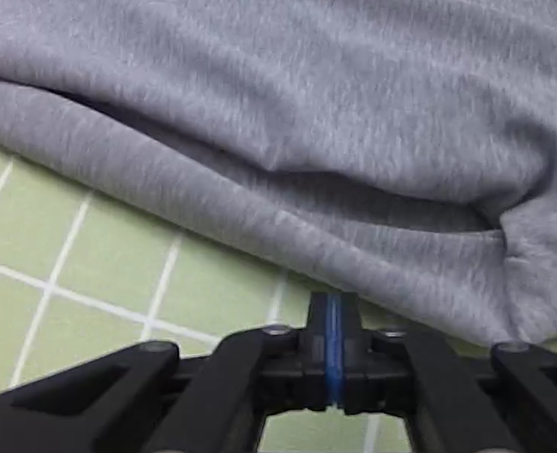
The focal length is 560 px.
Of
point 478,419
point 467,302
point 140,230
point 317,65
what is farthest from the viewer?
point 317,65

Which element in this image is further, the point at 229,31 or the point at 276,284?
the point at 229,31

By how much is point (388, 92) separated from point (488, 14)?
0.062 metres

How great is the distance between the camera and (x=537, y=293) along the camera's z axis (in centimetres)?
15.9

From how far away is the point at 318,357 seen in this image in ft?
0.322

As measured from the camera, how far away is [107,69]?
0.202m

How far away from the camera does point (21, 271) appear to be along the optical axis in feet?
0.589

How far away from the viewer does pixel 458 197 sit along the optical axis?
0.185 m

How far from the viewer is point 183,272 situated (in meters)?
0.182

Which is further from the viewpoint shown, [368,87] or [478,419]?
[368,87]

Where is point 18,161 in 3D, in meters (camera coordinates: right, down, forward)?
(-0.101, -0.023, 0.199)

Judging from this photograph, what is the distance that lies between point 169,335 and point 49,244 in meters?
0.054

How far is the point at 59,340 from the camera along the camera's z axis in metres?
0.170

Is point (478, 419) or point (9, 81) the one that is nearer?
point (478, 419)

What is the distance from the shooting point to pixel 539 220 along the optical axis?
169mm

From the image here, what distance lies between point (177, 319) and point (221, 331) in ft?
0.048

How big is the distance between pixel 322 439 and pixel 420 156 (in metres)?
0.098

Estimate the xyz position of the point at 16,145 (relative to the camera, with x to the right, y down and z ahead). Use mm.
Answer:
(-99, -28, 193)

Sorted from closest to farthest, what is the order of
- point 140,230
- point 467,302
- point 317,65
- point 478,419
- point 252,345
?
point 478,419
point 252,345
point 467,302
point 140,230
point 317,65

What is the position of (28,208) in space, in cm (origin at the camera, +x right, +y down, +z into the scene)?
(-9.2, -0.5, 19.1)

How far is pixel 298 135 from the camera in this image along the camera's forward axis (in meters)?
0.194

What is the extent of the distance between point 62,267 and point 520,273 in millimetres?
150

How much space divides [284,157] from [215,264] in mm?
44
